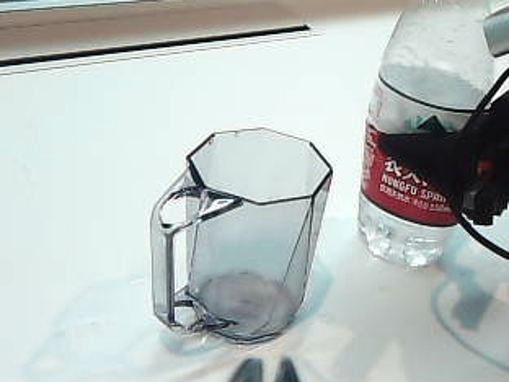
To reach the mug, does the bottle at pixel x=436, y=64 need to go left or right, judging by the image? Left
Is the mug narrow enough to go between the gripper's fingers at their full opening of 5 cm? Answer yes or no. No
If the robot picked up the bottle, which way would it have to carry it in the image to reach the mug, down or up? Down
